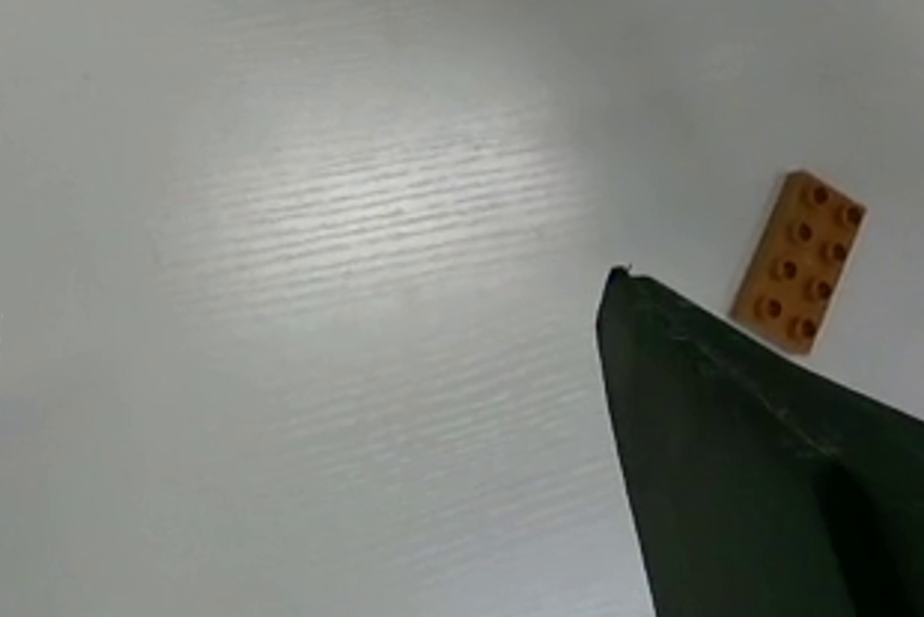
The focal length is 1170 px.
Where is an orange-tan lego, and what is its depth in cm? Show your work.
Location: (812, 231)
Endpoints: (760, 246), (838, 278)
Span in the image = sqrt((838 - 760)^2 + (278 - 246)^2) = 84 px
Actual span: about 3.3 cm
Depth = focal length * actual span / span in the image = 1170 * 3.3 / 84 = 46.0 cm
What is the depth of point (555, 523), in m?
0.412
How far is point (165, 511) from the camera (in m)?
0.380
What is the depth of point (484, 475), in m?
0.407
